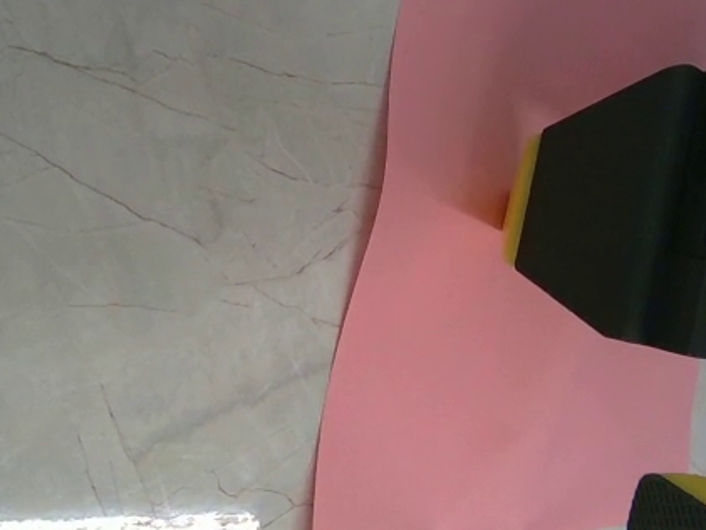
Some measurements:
Camera distance of pixel 250,480?
(A) 103 millimetres
(B) 269 millimetres
(C) 166 millimetres
(D) 434 millimetres

(C)

Camera distance of pixel 519,109?
(A) 203 millimetres
(B) 112 millimetres

(A)

Camera distance of pixel 259,79?
(A) 151 millimetres
(B) 84 millimetres

(A)

Camera distance of pixel 309,98?
(A) 160 millimetres
(B) 100 millimetres

(A)

